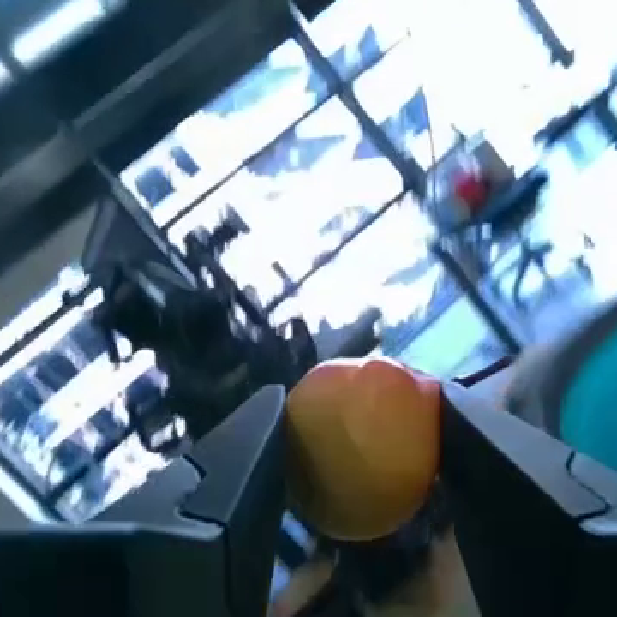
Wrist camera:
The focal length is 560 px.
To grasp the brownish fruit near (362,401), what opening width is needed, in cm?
2.5 centimeters
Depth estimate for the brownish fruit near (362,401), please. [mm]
91 millimeters
